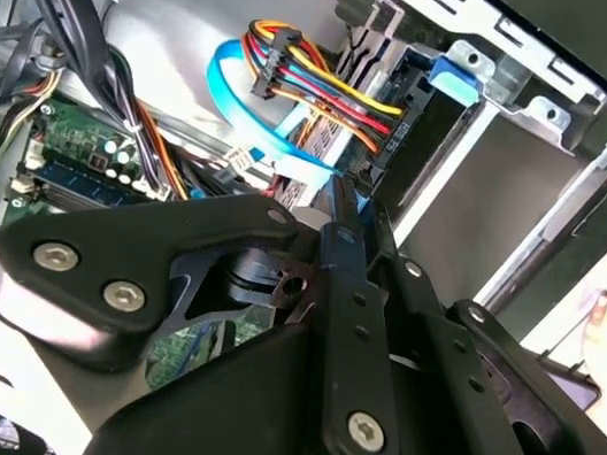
camera depth of the spot at pixel (428, 30) - 15.4 centimeters
the blue carrier located at (454, 77) distance from viewpoint - 14.6 centimeters
the spot at pixel (396, 336) range from camera - 10.6 centimeters
camera-nearest of the spot at pixel (213, 190) and the spot at pixel (200, 300) - The spot at pixel (200, 300)
dist the spot at pixel (120, 178) to the blue carrier located at (454, 77) - 22.9 centimeters
camera-to-spot at pixel (43, 270) distance - 6.8 centimeters
depth reading for the spot at pixel (299, 213) - 12.7 centimeters
the spot at pixel (43, 270) distance from the spot at pixel (396, 336) - 7.4 centimeters
